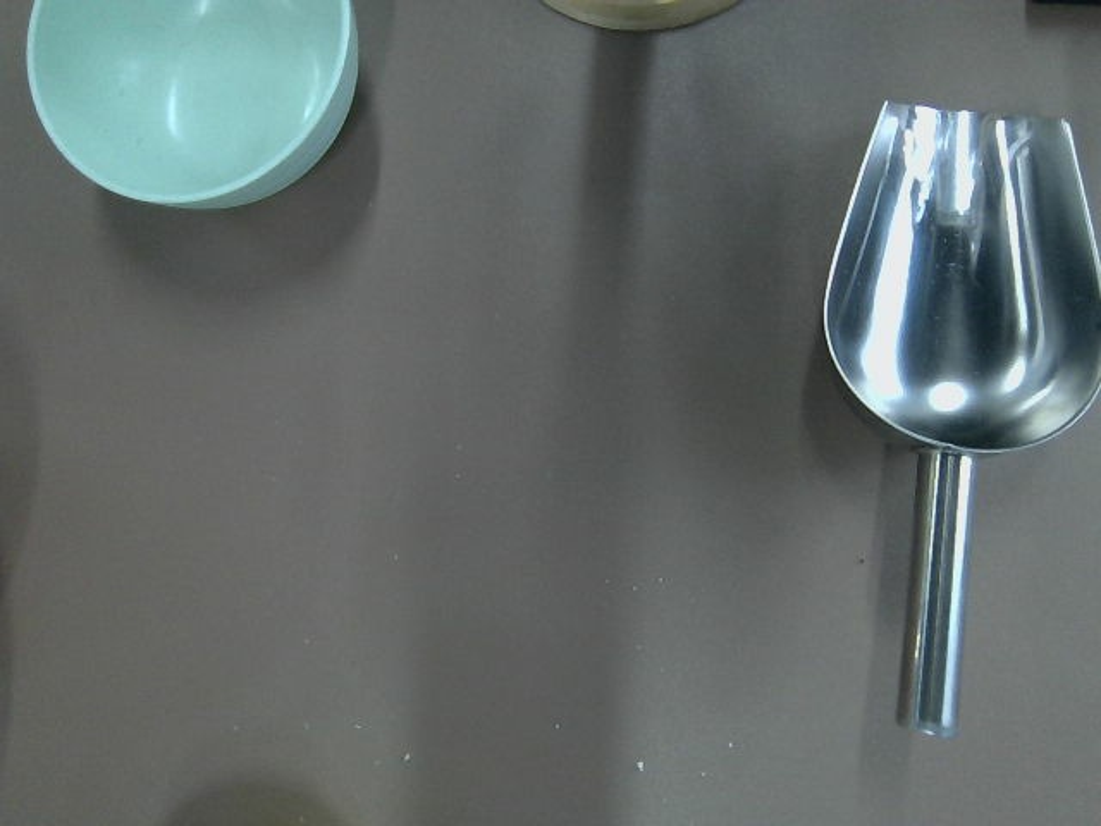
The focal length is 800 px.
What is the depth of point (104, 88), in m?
0.34
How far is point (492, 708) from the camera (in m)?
0.33
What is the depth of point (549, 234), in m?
0.34
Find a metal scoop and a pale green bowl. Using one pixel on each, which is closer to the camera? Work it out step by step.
Metal scoop: at (965, 288), depth ≈ 30.2 cm
Pale green bowl: at (181, 102), depth ≈ 36.0 cm
Compare the depths: 30.2 < 36.0
Closer to the camera: metal scoop
